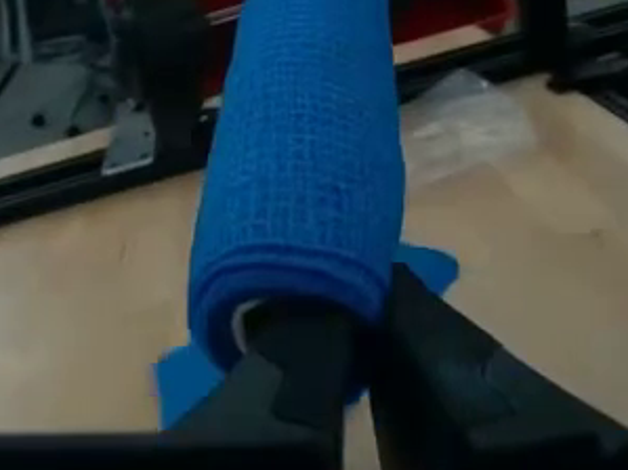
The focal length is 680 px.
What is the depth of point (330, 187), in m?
0.096
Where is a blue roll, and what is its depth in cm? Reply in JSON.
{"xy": [299, 223], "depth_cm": 9.0}
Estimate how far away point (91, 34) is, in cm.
294.0
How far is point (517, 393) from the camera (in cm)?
6.4
